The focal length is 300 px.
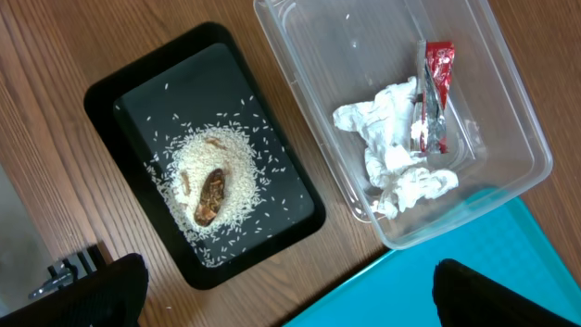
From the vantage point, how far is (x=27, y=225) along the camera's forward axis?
0.38 meters

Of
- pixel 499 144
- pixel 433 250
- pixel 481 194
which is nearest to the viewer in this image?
pixel 499 144

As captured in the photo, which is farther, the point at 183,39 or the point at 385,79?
the point at 385,79

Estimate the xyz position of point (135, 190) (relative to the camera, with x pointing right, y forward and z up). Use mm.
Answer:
(-184, 358, -32)

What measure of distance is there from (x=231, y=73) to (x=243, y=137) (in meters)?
0.08

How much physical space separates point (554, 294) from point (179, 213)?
515mm

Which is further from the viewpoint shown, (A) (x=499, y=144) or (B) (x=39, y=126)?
(B) (x=39, y=126)

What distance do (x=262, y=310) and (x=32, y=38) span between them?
1.456ft

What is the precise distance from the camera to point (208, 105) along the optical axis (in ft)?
1.23

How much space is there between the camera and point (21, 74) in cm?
36.5

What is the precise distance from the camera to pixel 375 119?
33.6 cm

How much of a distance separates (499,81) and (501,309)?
31.0 cm

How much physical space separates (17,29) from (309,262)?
460 millimetres

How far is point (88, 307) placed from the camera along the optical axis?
6.9cm

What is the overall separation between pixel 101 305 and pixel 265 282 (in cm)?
34.4

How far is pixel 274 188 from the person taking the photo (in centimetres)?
38.4

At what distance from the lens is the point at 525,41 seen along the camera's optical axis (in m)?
0.39

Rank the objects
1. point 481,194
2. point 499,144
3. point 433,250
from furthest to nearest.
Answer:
point 433,250
point 481,194
point 499,144

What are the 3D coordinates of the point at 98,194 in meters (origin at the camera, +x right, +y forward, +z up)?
(-0.242, 0.378, -0.039)

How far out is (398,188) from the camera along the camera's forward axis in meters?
0.33

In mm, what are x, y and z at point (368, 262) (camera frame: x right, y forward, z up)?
(103, 398, -132)

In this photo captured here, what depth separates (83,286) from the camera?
0.07 metres
